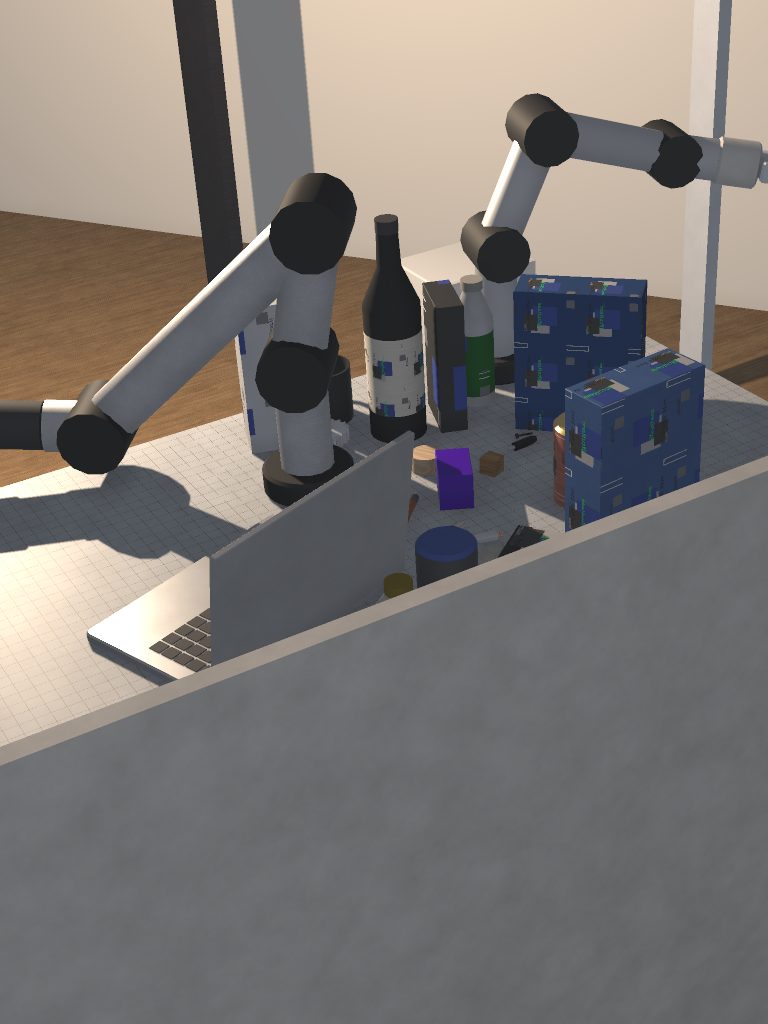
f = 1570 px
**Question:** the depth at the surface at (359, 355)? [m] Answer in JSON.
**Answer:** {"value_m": 4.35}

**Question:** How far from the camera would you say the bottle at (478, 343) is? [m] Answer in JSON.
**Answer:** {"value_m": 2.12}

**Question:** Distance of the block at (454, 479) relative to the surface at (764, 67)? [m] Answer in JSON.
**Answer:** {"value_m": 2.63}

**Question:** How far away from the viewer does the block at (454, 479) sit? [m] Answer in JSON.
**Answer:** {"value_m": 1.91}

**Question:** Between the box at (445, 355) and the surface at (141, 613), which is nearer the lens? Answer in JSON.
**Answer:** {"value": "surface at (141, 613)"}

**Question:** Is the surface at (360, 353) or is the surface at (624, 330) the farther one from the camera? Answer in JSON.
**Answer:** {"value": "surface at (360, 353)"}

